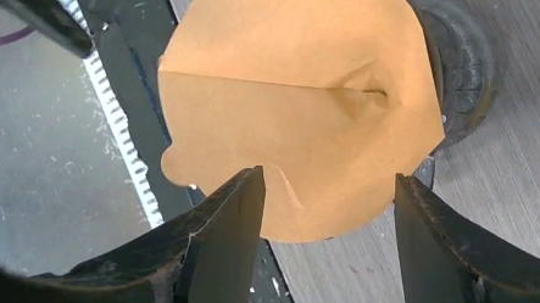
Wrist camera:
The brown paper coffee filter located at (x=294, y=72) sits 47 millimetres from the gripper's fingertips.
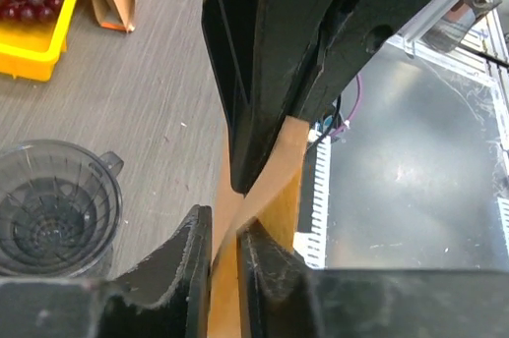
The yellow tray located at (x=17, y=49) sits 400 millimetres from the gripper's fingertips.
